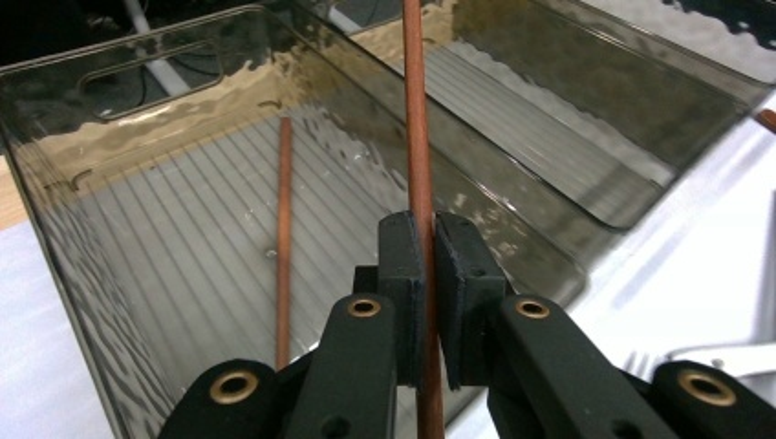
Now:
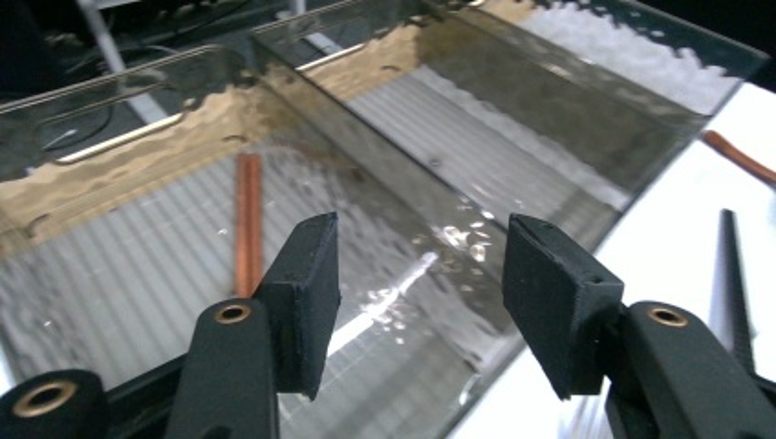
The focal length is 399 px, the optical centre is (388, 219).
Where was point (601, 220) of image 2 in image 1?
[643, 195]
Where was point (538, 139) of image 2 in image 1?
[579, 113]
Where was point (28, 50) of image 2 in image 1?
[69, 31]
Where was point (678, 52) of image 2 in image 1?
[733, 27]
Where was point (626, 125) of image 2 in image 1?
[678, 95]
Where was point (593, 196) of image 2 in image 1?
[636, 172]
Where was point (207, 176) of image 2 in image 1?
[243, 139]
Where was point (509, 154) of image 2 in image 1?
[548, 128]
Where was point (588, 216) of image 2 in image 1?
[630, 191]
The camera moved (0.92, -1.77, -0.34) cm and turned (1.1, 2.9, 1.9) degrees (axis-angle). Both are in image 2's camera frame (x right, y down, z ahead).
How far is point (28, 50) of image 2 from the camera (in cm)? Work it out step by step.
Match in image 1: (69, 31)
Lens distortion: small
Corrected for the turn = (69, 31) rotated by (-1.1, -2.9, -1.9) degrees = (31, 44)
Shift in y = 44 − 50 = -6 px, too small to triangulate
Estimated depth ≈ 105.6 cm
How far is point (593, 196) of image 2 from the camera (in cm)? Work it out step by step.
Match in image 1: (636, 172)
Lens distortion: small
Corrected for the turn = (636, 172) rotated by (-1.1, -2.9, -1.9) degrees = (607, 173)
Shift in y = 173 − 196 = -23 px
Pixels from centre = 173 − 219 = -46 px
Depth = (focal length × move down − pixels from centre × move ahead) ÷ shift = (399 × (-1.77) − (-46) × (-0.34)) ÷ (-23) = (-706.23 − 15.64) ÷ (-23) = -721.87 ÷ (-23) = 31.4 cm
